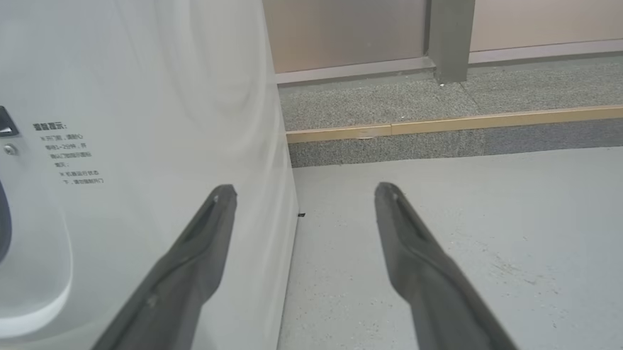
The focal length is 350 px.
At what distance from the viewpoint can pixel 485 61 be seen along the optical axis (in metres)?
1.094

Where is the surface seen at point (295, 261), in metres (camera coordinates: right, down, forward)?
(-0.034, 0.178, 0.737)

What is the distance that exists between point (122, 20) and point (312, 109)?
0.842 metres

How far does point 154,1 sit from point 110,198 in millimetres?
151

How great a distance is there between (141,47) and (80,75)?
0.185 ft

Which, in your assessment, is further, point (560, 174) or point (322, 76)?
point (322, 76)

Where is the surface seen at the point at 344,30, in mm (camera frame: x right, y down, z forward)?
(107, -475, 1105)

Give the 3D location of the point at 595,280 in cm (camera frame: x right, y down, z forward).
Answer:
(50.3, 18.7, 62.8)

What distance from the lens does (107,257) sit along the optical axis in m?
0.282

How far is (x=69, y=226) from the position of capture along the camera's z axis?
10.40 inches

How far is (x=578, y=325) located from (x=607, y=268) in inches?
6.09

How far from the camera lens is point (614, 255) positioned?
0.664 metres

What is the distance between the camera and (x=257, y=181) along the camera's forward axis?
1.674ft

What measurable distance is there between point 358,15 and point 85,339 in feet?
3.474

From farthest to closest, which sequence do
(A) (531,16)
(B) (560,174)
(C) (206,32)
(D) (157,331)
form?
(A) (531,16) → (B) (560,174) → (C) (206,32) → (D) (157,331)

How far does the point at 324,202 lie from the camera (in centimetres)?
87.8

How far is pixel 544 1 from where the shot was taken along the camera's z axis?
3.356 ft

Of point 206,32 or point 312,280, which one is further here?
point 312,280

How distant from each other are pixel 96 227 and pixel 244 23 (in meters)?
0.325

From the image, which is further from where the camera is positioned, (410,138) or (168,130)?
(410,138)

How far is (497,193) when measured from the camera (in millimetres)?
837

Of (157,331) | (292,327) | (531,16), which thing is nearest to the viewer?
(157,331)

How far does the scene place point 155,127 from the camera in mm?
255
